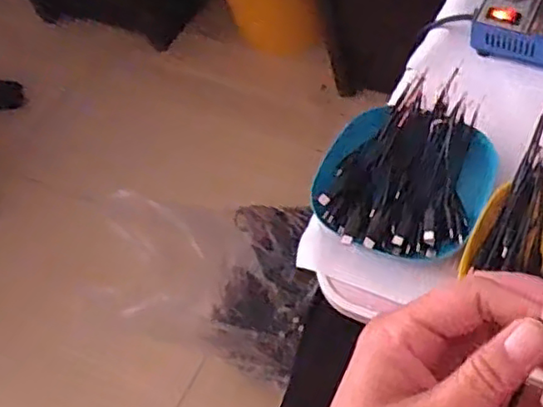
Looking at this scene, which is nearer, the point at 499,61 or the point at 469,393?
the point at 469,393

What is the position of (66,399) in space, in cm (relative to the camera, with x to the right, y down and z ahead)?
(-47.5, 47.1, 169.9)

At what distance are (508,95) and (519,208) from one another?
129 mm

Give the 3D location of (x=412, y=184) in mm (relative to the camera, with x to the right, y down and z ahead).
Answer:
(115, -15, 506)

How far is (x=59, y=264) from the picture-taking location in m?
1.550

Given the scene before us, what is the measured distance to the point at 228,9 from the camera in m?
1.409

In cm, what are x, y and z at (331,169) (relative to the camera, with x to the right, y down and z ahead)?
(5.1, -2.8, 52.7)

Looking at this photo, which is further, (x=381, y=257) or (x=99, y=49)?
(x=99, y=49)

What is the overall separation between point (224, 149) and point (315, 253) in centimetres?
104.3

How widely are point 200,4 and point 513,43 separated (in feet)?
3.149

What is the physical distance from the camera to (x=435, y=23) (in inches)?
24.92

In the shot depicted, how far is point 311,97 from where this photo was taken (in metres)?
1.500

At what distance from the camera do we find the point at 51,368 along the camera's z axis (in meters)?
1.675

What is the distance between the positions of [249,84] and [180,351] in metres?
0.724

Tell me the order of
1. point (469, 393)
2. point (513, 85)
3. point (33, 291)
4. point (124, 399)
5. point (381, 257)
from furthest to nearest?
point (124, 399)
point (33, 291)
point (513, 85)
point (381, 257)
point (469, 393)

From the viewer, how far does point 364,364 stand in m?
0.255

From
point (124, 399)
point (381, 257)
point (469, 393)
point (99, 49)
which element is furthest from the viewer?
point (124, 399)

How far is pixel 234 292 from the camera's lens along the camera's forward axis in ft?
2.970

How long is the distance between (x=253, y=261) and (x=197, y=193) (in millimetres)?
673

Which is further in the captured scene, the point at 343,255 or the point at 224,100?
the point at 224,100

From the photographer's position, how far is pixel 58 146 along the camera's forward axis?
57.10 inches

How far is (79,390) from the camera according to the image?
170.5 centimetres

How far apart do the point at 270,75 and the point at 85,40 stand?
0.387 metres
